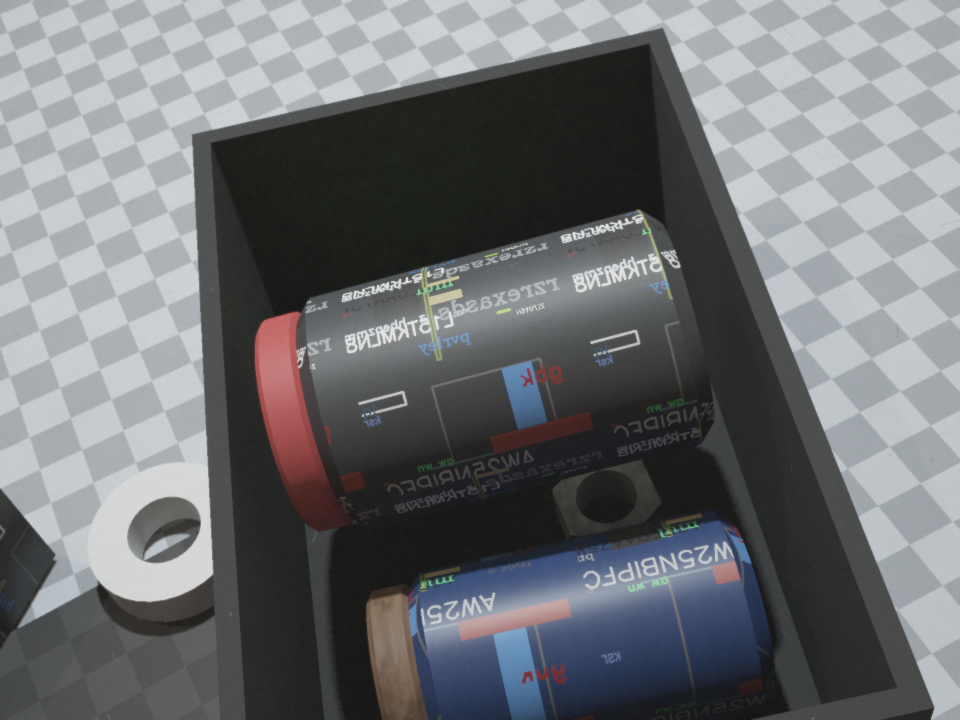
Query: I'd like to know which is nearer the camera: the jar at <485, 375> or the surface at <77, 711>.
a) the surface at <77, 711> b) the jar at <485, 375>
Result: b
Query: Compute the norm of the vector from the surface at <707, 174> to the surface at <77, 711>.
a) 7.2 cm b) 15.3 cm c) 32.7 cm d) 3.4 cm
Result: c
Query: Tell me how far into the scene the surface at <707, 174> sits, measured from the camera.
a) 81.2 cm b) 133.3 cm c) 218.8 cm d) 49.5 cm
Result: d
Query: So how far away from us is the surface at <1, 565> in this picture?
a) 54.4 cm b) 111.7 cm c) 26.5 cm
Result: a
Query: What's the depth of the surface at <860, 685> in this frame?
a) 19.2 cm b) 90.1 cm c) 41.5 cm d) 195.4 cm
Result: c
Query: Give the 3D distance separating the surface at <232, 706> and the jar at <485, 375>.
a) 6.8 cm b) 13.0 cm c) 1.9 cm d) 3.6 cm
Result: b
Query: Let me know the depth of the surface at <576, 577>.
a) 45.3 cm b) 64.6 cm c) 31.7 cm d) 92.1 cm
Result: a
